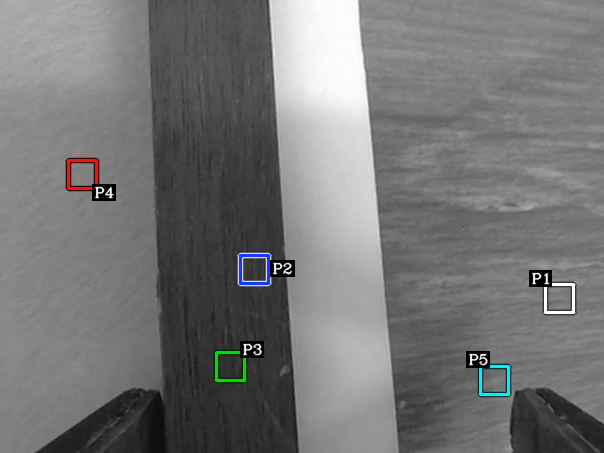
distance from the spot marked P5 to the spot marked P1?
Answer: 2.4 cm.
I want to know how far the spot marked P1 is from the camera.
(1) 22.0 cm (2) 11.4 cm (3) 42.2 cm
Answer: 2
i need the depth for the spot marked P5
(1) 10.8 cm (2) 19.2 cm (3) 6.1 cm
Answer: 1
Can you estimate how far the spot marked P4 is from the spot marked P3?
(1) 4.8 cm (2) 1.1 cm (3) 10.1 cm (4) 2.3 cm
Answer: 1
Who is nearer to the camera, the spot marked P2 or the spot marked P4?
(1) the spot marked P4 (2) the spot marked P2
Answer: 2
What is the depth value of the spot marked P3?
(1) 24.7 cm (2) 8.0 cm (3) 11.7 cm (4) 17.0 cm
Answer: 2
